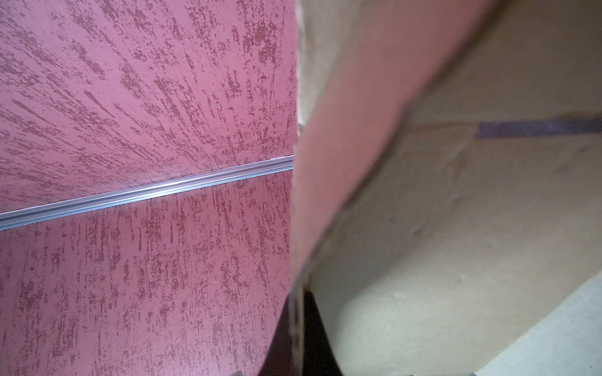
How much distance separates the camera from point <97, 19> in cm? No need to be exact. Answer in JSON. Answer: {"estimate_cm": 24}
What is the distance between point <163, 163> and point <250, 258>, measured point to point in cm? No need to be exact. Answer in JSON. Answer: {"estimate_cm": 35}
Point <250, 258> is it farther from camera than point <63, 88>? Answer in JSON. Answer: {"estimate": true}
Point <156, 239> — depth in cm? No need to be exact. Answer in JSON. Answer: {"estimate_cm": 64}
